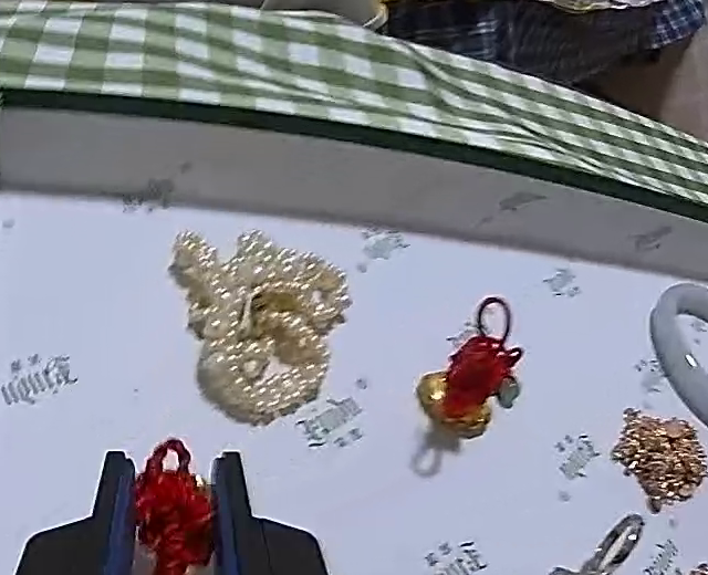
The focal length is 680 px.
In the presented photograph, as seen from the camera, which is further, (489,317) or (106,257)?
(489,317)

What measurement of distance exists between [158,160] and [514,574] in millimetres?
150

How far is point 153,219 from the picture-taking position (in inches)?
7.65

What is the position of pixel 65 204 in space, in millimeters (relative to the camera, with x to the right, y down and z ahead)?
(-84, -25, 187)

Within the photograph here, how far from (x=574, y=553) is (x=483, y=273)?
99 mm

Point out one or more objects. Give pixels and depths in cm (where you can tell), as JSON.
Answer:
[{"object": "pearl strand", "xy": [260, 324]}, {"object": "tray floor", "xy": [397, 571], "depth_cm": 14.5}, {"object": "red knotted cord", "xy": [174, 534]}]

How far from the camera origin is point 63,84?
227 mm

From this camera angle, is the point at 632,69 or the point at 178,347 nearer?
the point at 178,347

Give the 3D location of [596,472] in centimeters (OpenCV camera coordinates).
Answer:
(7.3, 5.2, 18.7)

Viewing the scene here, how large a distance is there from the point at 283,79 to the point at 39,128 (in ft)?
0.48

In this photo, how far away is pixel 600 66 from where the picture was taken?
3.487ft

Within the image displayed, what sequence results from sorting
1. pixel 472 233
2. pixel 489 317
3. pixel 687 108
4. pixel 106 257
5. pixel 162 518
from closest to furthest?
pixel 162 518 → pixel 106 257 → pixel 489 317 → pixel 472 233 → pixel 687 108

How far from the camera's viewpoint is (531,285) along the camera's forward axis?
23.5 centimetres

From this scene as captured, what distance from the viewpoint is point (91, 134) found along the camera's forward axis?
18.1cm

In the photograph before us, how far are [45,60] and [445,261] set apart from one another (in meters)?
0.17

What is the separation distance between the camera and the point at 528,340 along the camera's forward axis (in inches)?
8.44

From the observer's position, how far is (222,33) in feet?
1.00

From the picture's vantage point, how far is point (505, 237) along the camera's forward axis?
24.4cm
